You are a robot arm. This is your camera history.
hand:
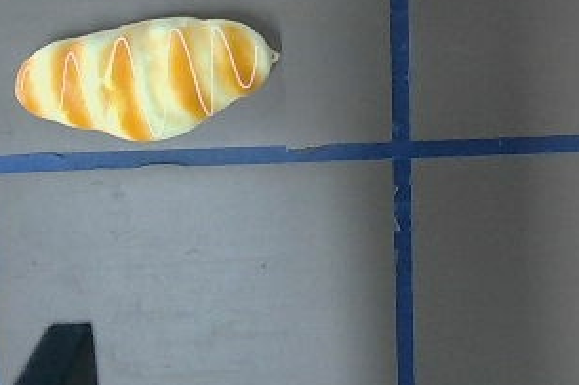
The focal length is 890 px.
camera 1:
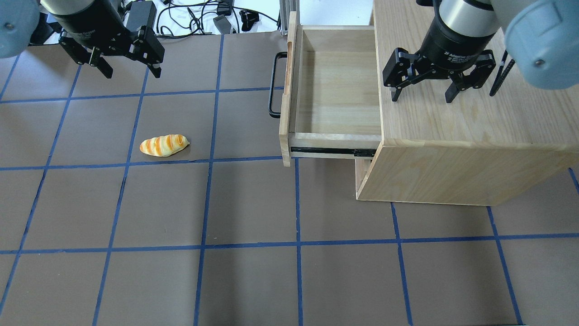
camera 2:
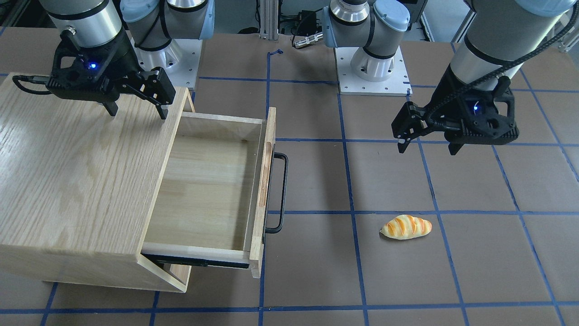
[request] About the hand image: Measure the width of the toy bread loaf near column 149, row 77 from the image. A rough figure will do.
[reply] about 61 mm
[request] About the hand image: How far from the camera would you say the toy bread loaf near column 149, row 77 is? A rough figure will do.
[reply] about 448 mm
